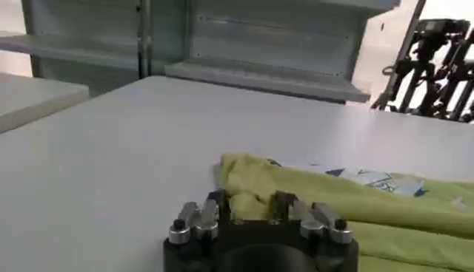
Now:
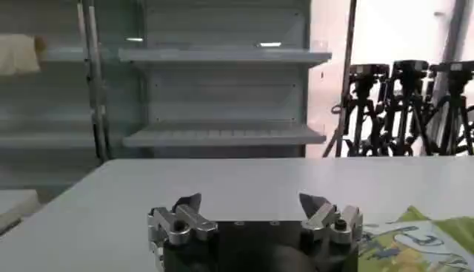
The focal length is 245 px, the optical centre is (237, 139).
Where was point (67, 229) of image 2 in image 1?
[110, 117]
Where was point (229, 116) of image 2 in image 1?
[271, 61]
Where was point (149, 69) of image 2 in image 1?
out of view
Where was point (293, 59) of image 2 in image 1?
[354, 3]
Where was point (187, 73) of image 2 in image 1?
[234, 8]
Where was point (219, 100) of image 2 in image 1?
[263, 43]
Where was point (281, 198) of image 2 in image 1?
[311, 130]
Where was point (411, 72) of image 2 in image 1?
out of view
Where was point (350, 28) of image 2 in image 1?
out of view
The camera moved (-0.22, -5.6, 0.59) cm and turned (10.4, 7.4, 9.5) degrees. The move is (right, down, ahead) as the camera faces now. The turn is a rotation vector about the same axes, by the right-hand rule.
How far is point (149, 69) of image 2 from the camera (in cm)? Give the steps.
Same point in image 1: out of view, so can't triangulate
Depth by eye ≈ 134.7 cm
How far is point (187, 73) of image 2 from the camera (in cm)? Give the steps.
Same point in image 1: (234, 8)
Lens distortion: small
Without the rotation = (234, 8) rotated by (-10.4, -7.4, -9.5) degrees = (187, 64)
Parallax in y = 64 - 73 = -9 px, too small to triangulate
Depth by eye ≈ 136.1 cm
